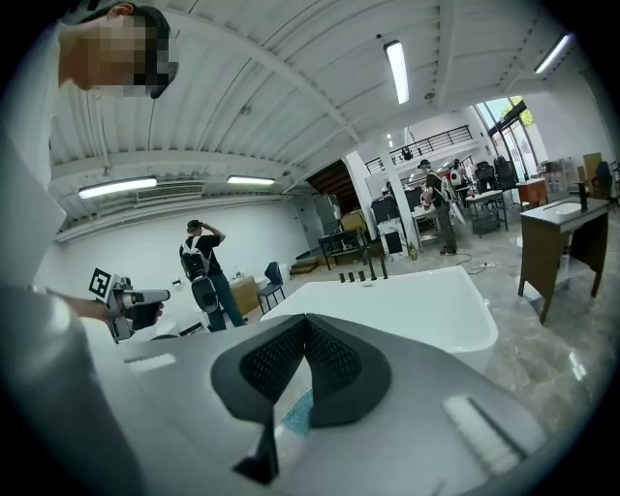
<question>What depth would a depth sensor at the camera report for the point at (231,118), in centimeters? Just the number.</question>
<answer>149</answer>
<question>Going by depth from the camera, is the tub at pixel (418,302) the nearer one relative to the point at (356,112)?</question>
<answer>Yes</answer>
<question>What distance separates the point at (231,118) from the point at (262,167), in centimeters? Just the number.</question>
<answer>136</answer>
